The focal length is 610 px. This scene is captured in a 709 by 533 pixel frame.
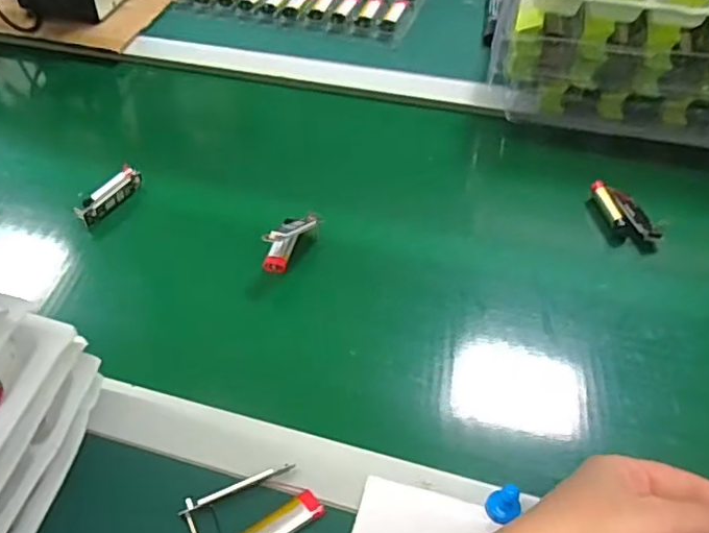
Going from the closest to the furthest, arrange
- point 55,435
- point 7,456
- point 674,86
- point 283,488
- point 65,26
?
point 7,456
point 55,435
point 283,488
point 674,86
point 65,26

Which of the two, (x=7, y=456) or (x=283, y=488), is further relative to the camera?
(x=283, y=488)

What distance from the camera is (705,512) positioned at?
0.896 ft

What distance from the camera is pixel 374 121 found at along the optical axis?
54.42 inches

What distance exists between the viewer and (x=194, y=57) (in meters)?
0.711

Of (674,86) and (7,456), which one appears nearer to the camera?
(7,456)

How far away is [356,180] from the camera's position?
4.707 feet

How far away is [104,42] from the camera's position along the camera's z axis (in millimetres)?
726

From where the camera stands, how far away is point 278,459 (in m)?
0.358

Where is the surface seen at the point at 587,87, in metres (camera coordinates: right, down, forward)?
(0.212, -0.162, 0.614)

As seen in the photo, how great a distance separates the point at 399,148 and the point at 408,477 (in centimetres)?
109.9

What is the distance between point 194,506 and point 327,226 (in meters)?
1.138

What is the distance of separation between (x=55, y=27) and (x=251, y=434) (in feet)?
1.986

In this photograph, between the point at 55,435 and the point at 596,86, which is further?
the point at 596,86

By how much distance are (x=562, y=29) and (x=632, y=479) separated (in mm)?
466

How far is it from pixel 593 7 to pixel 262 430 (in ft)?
1.564

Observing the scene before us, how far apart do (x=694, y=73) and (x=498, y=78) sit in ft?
0.540

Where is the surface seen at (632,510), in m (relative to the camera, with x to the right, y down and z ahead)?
(0.118, 0.106, 0.264)

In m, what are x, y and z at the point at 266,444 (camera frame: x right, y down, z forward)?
(-0.055, 0.109, 0.362)

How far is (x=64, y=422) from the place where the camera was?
1.031 feet

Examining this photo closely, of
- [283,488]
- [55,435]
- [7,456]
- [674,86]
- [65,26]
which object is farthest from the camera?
[65,26]

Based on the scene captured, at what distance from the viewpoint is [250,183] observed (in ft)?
4.794

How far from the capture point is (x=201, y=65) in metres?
0.719
